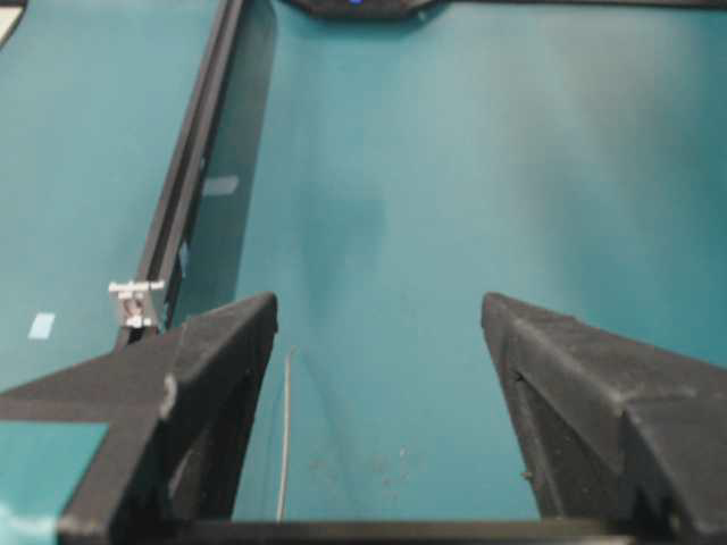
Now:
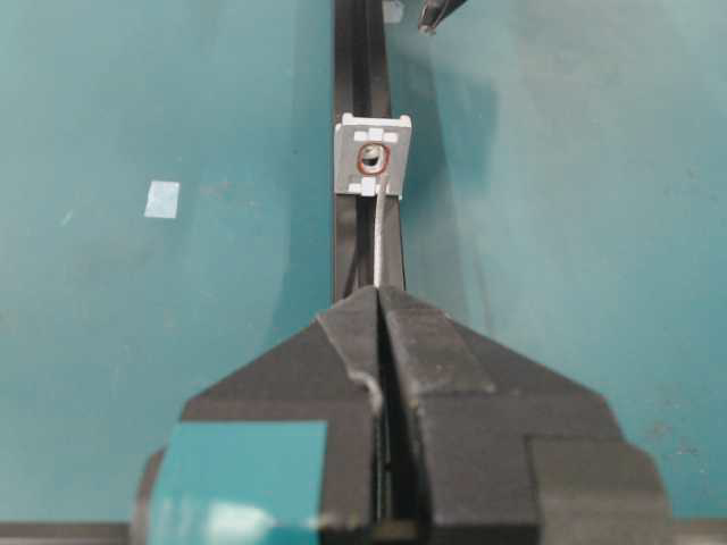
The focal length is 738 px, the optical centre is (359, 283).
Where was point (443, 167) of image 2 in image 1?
[231, 298]
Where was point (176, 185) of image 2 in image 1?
[53, 316]
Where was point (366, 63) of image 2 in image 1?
[169, 237]
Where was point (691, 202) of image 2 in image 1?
[396, 316]
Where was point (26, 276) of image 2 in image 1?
out of view
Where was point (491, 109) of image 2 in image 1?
[277, 255]
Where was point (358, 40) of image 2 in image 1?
[170, 221]
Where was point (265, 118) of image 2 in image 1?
[121, 269]
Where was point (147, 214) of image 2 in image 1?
[30, 335]
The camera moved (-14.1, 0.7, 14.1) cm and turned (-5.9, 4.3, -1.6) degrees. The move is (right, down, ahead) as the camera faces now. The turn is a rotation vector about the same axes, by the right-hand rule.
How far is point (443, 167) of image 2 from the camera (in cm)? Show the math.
In image 1: (231, 298)
Lens distortion: small
With the camera's turn undone = (231, 298) rotated by (5.9, -4.3, 1.6) degrees = (173, 217)
Shift in x = 173 - 443 = -270 px
Pixels from centre = 173 - 359 = -186 px
Depth = (focal length * move right - pixels from centre * move ahead) / shift = (738 * (-14.1) - (-186) * 14.1) / (-270) = (-10405.8 - (-2622.6)) / (-270) = -7783.2 / (-270) = 28.8 cm
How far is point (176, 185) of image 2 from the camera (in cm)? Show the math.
In image 1: (53, 316)
Lens distortion: small
With the camera's turn undone = (53, 316) rotated by (5.9, -4.3, 1.6) degrees = (-14, 230)
Shift in x = -14 - 176 = -190 px
Pixels from centre = -14 - 359 = -373 px
Depth = (focal length * move right - pixels from centre * move ahead) / shift = (738 * (-14.1) - (-373) * 14.1) / (-190) = (-10405.8 - (-5259.3)) / (-190) = -5146.5 / (-190) = 27.1 cm
